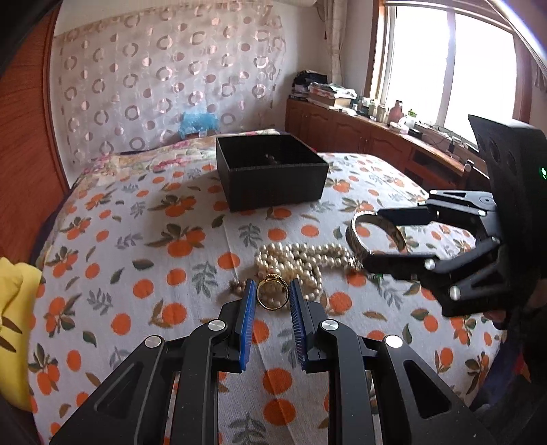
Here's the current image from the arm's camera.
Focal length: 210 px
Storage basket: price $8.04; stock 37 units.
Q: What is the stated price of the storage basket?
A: $8.04
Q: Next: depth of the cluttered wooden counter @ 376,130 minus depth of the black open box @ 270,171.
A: 39.8in
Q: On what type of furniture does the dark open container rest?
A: A bed
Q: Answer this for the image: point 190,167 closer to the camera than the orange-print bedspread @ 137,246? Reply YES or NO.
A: NO
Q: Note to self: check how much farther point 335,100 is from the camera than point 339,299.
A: 51.8in
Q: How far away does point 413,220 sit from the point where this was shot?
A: 6.3in
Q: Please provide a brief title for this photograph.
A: Robotic gripper in a bedroom
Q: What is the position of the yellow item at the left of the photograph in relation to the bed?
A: The yellow item is next to the bed.
